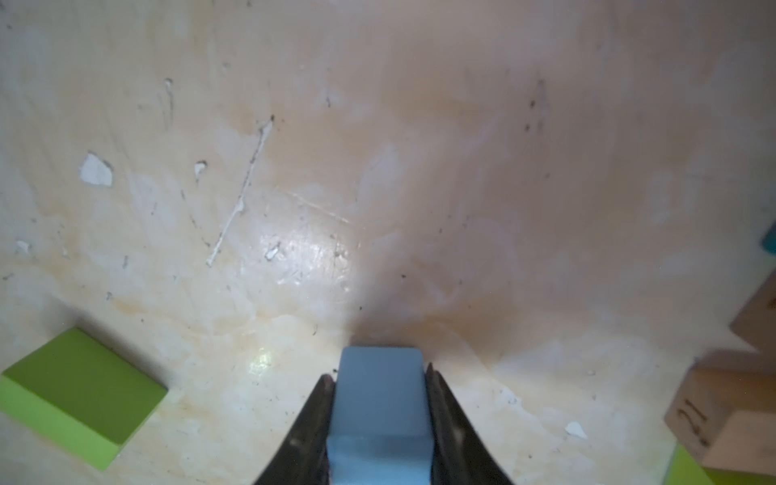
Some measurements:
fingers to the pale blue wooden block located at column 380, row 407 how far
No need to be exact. 16 mm
